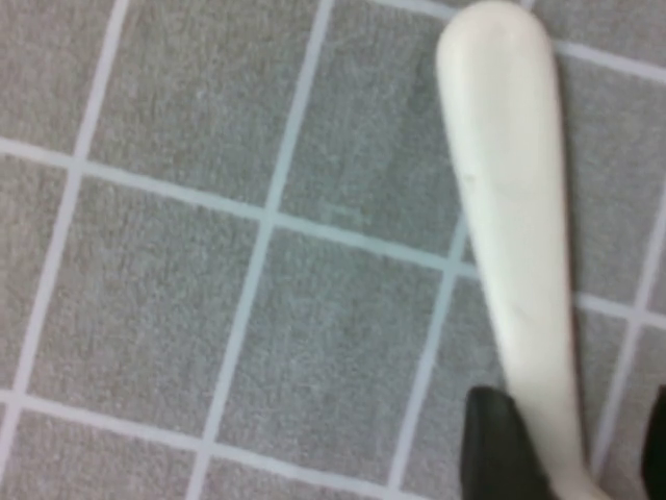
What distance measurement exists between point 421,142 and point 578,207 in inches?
1.39

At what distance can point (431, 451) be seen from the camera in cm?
13.2

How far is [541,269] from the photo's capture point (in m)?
0.126

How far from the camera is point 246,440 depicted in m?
0.131

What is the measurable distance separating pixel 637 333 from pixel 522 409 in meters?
0.030

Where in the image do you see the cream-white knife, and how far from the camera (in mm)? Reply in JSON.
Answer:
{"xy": [514, 241], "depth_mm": 126}

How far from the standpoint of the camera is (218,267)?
131 mm

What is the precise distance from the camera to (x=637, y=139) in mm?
132

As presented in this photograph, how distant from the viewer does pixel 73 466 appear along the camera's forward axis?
0.131 meters

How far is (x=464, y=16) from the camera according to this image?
126 millimetres

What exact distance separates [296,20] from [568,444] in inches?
4.01

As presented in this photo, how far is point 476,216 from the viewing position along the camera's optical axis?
4.99 inches

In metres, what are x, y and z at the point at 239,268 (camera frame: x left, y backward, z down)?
(0.019, -0.131, 0.001)

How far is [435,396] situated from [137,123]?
0.274 ft

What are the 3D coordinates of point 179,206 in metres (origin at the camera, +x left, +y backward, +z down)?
(0.031, -0.130, -0.012)
